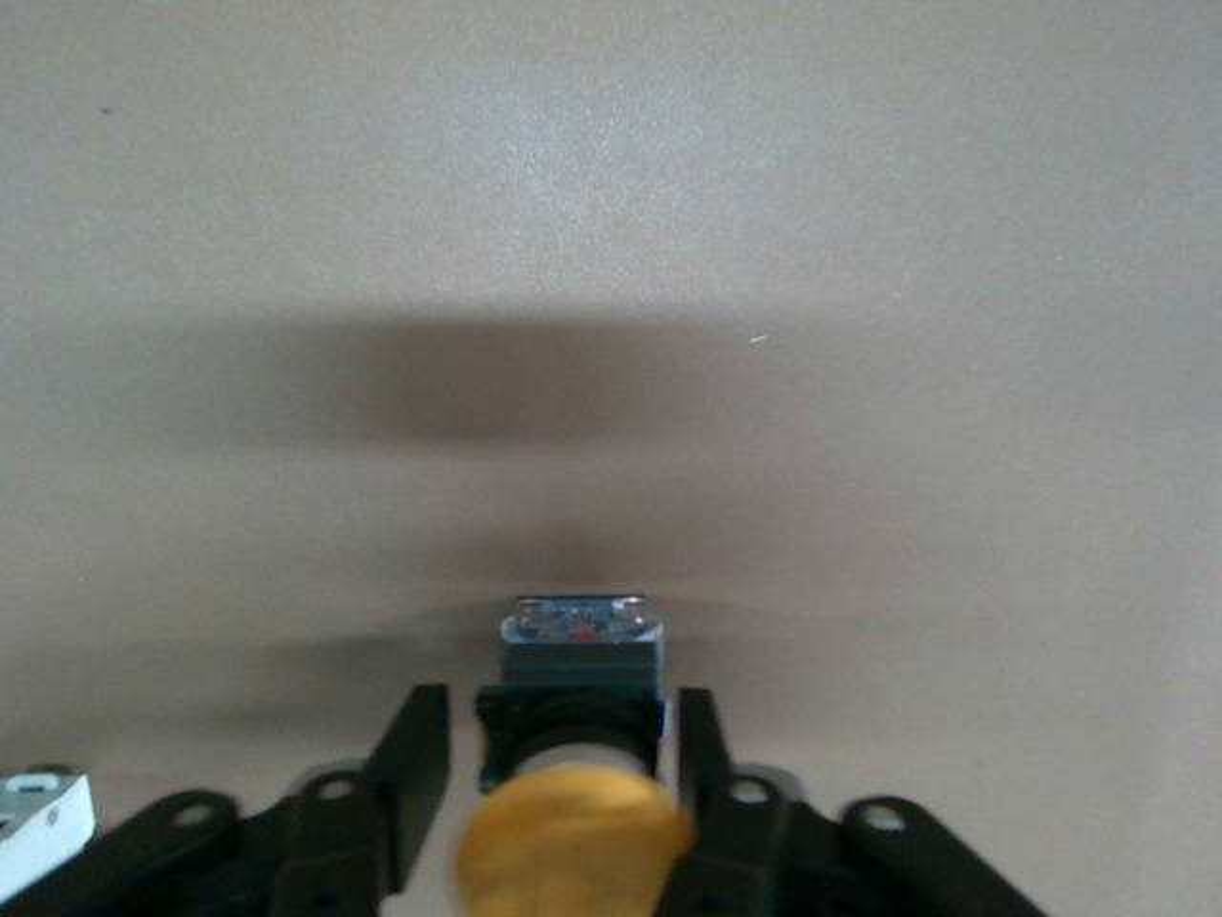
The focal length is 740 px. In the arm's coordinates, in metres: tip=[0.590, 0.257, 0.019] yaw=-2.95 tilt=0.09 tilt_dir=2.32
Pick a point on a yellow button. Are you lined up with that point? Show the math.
Yellow button: pixel (569, 841)
Going straight down, the gripper lands at: (567, 678)
Error right in the picture ≈ 0.001 m
Error up in the picture ≈ 0.012 m, ignoring height (the point only appears below the landing spot because of the viewpoint)
Picture right, in the arm's axes = (cos(yaw), sin(yaw)) = (cos(-2.95), sin(-2.95)) = (-0.982, -0.190)
Picture up, in the arm's axes = (-sin(yaw), cos(yaw)) = (0.190, -0.982)
Move = error right · picture right + error up · picture up = 0.001 · (-0.982, -0.190) + 0.012 · (0.190, -0.982) = (0.001, -0.012) m
Goal = tip + move = (0.590, 0.257) + (0.001, -0.012) = (0.591, 0.245) m
Length of the move = √(0.001² + (-0.012)²) = 0.012 m
Lined up (within 0.02 m)? 0.012 < 0.02, so yes
